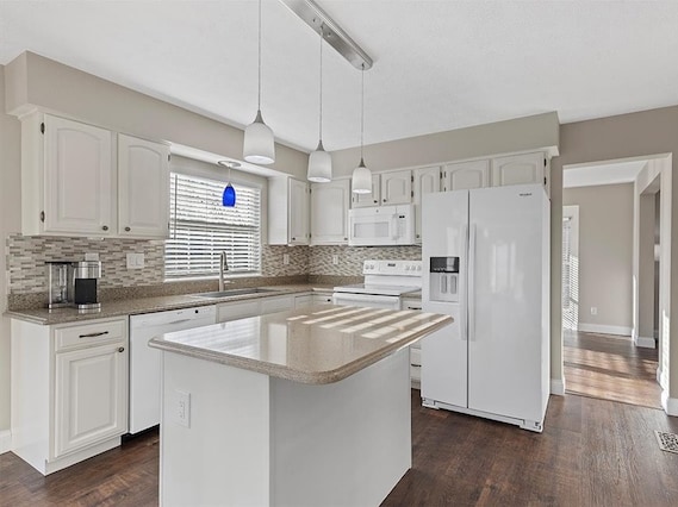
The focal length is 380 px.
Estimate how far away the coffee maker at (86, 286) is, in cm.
253.9
